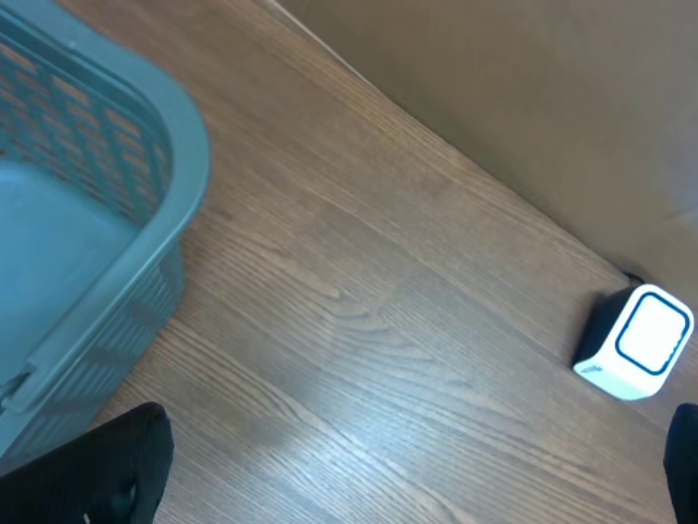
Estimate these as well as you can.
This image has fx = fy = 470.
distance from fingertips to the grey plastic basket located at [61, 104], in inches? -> 13.3
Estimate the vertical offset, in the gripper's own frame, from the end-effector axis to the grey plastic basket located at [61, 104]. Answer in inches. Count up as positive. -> 1.2
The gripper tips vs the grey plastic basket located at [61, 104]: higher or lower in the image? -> lower
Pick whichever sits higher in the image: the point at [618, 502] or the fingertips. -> the fingertips
